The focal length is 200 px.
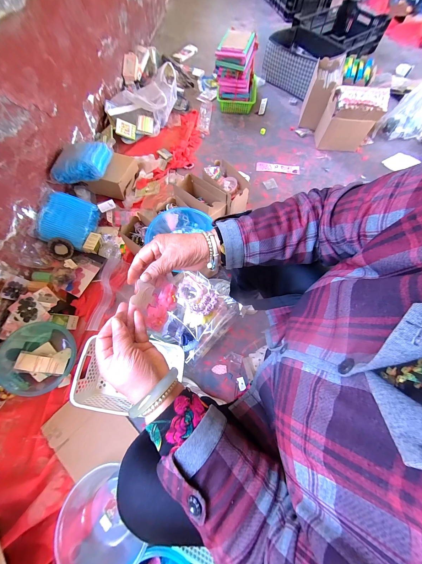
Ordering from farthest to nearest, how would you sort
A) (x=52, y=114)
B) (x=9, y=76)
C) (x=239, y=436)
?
(x=52, y=114), (x=9, y=76), (x=239, y=436)

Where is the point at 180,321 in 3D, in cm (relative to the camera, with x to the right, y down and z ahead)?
(-8.1, 10.7, 53.2)

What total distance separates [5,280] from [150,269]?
0.790 metres

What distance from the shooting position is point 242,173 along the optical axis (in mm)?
1107

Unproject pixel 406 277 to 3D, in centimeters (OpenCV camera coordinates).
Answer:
(16.1, -0.3, 16.6)

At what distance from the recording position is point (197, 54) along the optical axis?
64.83 inches

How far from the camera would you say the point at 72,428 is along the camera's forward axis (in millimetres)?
624

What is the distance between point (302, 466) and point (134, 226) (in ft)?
2.656

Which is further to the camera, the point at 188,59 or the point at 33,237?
the point at 188,59

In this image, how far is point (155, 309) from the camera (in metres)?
0.326

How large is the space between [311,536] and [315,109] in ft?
5.410

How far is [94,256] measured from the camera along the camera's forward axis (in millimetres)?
867

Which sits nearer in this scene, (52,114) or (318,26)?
(52,114)

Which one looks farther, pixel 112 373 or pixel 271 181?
pixel 271 181

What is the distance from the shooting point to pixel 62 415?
2.098 feet

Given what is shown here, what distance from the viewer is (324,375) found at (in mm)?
209

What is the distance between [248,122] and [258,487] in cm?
164.0

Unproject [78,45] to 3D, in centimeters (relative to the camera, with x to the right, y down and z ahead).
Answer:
(-63.6, -112.6, 95.8)

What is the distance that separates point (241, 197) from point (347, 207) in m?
0.621

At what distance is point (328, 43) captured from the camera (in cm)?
142.5

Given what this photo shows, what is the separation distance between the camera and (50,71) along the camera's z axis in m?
0.823

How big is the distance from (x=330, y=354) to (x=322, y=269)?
0.222 metres

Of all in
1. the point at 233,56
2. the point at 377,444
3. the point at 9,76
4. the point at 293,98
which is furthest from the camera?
the point at 293,98
